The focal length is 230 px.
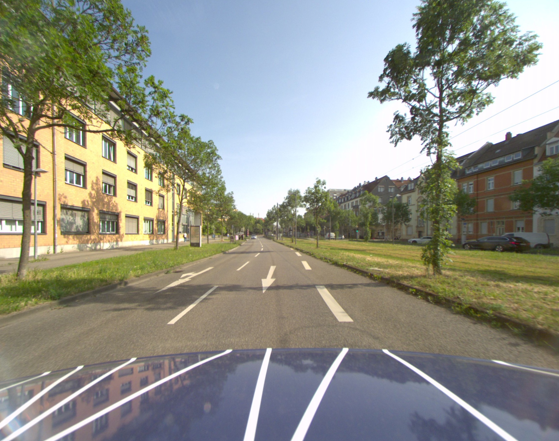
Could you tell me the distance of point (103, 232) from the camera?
64.3 feet

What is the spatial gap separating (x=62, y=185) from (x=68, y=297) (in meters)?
14.1

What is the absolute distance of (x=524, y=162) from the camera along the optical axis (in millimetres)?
32921

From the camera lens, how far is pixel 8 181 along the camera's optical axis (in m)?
11.5

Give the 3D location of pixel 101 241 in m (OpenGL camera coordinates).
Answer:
(-15.13, -1.80, -18.36)

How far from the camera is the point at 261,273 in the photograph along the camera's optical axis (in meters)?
9.41

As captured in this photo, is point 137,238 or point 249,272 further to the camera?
point 137,238

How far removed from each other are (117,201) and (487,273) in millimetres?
26585

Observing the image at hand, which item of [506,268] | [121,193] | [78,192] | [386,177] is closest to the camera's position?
[506,268]

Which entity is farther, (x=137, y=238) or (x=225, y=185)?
(x=225, y=185)

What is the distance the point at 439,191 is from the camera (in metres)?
6.64

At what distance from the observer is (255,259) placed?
14925mm

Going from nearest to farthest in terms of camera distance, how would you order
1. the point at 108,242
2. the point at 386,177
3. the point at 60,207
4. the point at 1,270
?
the point at 1,270 → the point at 60,207 → the point at 108,242 → the point at 386,177

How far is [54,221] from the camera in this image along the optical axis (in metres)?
14.0

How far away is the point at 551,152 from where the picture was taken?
31775 mm

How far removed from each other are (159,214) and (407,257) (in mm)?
29014

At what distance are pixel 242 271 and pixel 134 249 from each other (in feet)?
51.1

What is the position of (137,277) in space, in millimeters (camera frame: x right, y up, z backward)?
(-5193, -2079, -7890)

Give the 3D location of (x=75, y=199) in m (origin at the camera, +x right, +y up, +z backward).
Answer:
(-14.85, 1.47, -15.87)

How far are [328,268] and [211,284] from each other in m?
5.59

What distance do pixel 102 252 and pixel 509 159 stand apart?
175 ft

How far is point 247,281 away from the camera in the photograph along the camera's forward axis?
311 inches
